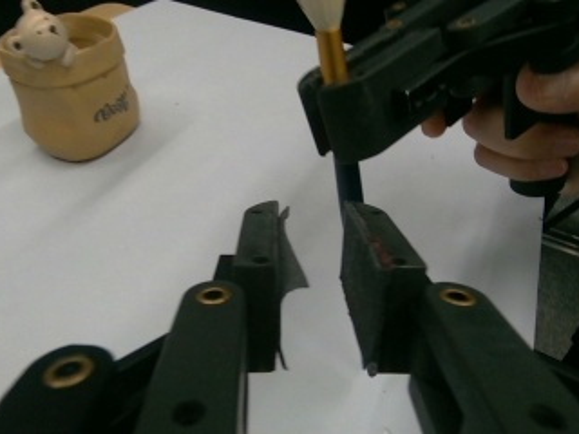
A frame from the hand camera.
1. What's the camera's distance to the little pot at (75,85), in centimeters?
25.0 centimeters
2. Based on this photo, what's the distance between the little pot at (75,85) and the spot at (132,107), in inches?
2.2 inches
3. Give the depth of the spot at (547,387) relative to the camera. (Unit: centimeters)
5.4 centimeters
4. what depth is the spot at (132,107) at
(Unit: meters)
0.302 meters
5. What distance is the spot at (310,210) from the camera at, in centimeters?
27.0 centimeters
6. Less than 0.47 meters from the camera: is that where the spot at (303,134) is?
Yes
